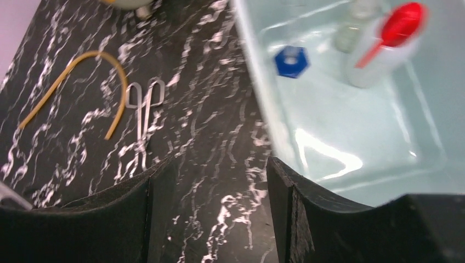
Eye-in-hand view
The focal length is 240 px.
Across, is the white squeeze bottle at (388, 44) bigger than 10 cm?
no
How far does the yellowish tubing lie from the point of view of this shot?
47.4 cm
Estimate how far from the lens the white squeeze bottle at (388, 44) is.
24.3 cm
